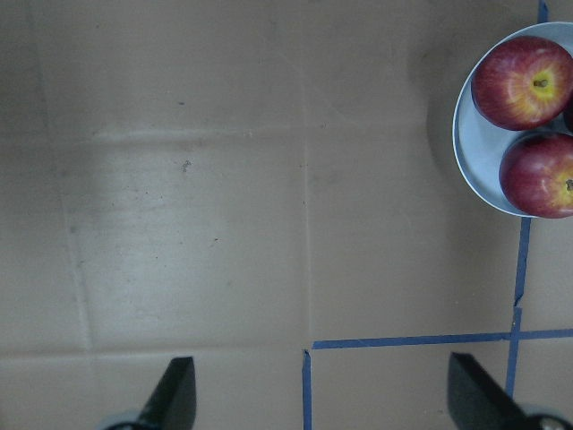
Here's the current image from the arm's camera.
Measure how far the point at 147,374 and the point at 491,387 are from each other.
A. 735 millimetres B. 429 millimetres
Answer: B
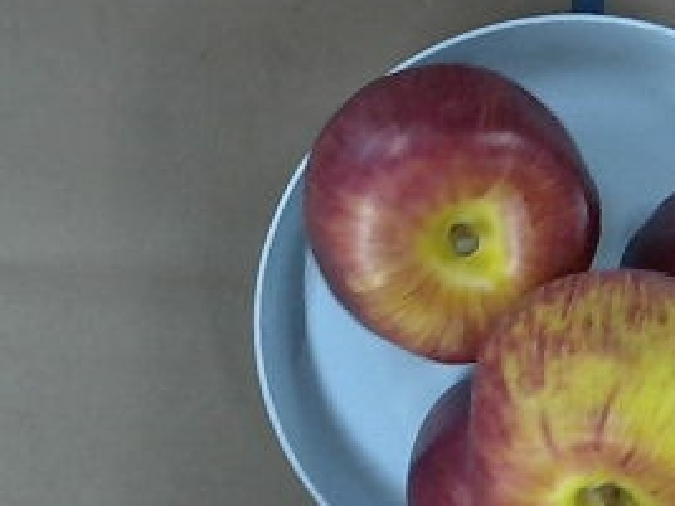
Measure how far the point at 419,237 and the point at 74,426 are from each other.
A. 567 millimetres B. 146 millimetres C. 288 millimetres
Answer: B
